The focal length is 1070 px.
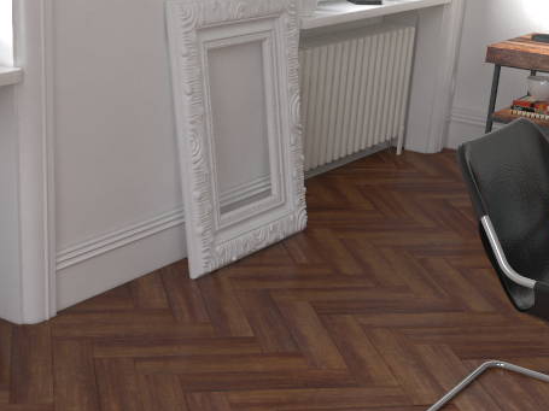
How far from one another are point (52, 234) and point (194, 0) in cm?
107

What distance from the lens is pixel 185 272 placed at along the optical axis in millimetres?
4288

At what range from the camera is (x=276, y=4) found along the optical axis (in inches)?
178

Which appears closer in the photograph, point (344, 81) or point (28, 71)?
point (28, 71)

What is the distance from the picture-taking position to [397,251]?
4695mm

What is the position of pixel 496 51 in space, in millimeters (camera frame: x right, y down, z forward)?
(1087, -752, 5427)

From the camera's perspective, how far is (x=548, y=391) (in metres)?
3.50

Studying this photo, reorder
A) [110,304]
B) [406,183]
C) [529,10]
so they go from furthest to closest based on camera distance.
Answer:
[529,10] > [406,183] > [110,304]

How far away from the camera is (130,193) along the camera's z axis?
4068mm

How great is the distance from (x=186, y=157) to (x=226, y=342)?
2.67 ft

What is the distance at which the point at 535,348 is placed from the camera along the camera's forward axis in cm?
381

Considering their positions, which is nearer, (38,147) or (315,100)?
(38,147)

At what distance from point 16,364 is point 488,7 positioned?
12.6ft

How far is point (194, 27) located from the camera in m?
4.08

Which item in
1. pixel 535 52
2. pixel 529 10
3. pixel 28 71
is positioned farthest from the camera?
pixel 529 10

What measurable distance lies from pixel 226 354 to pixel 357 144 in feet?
8.09

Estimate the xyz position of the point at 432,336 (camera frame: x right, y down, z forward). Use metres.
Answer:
(0.57, 0.47, 3.85)

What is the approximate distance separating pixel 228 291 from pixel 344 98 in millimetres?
1782

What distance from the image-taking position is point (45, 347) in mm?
3543

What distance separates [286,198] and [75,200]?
1.22 meters

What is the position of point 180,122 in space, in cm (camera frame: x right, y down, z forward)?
(-36, -31, 409)

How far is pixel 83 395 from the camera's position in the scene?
3237mm

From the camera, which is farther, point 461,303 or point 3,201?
point 461,303
